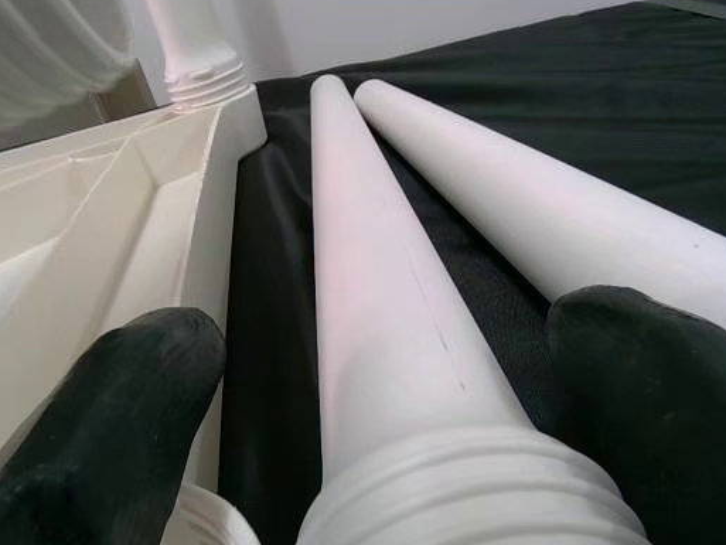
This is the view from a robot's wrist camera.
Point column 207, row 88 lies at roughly 348 mm from the camera.
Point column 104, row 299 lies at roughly 227 mm from the camera.
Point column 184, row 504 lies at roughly 88 mm from the camera.
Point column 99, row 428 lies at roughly 60 mm from the camera.
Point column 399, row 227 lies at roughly 163 mm from the camera.
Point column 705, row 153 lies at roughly 245 mm from the camera.
